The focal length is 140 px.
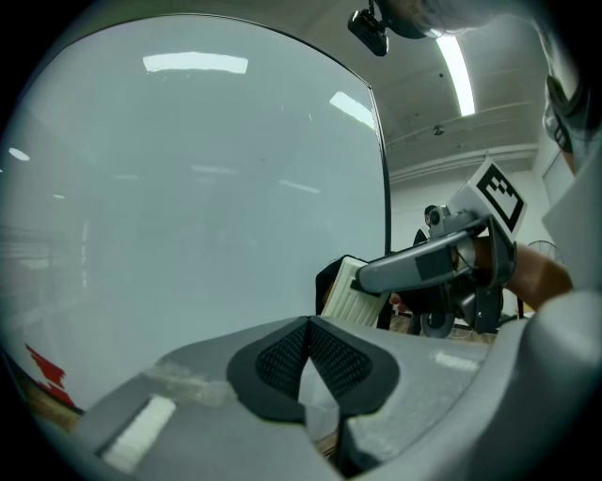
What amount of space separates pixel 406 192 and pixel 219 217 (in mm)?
3867

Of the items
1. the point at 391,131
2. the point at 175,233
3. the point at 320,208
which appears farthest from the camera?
the point at 391,131

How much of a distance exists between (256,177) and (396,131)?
3.784m

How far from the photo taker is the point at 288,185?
18.0cm

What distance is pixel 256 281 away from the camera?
0.506ft

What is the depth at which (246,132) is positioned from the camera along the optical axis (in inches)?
5.95

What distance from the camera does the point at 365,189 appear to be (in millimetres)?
256

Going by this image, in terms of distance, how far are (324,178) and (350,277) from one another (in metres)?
0.160

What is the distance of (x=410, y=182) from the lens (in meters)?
2.767

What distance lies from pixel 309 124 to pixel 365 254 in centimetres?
25.0

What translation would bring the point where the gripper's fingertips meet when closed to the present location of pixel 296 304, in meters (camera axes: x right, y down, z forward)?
(-0.016, 0.031, 0.068)

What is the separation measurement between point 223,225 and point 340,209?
173 mm

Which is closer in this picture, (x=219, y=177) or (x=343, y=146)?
(x=219, y=177)

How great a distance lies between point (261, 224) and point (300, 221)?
5.3 centimetres

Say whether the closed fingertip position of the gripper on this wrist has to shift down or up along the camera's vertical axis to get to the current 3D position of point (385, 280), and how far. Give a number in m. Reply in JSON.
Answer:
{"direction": "up", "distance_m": 0.024}

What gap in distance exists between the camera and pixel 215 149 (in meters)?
0.133

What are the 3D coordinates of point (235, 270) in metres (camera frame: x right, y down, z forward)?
(-0.073, 0.031, 0.144)

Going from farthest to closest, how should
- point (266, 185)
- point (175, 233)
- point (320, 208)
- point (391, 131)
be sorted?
point (391, 131)
point (320, 208)
point (266, 185)
point (175, 233)

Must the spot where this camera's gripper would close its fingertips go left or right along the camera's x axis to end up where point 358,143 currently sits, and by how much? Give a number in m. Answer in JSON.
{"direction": "right", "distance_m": 0.112}

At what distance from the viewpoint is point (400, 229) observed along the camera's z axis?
2.859 m

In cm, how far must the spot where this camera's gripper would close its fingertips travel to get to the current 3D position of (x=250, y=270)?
8.2

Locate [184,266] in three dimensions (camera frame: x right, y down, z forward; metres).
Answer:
(-0.119, 0.025, 0.117)

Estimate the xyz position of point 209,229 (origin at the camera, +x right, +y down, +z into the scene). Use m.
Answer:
(-0.098, -0.012, 0.132)

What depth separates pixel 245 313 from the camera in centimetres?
14.5

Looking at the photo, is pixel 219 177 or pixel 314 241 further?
pixel 314 241

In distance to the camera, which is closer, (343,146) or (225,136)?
(225,136)

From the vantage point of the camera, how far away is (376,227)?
0.874 ft
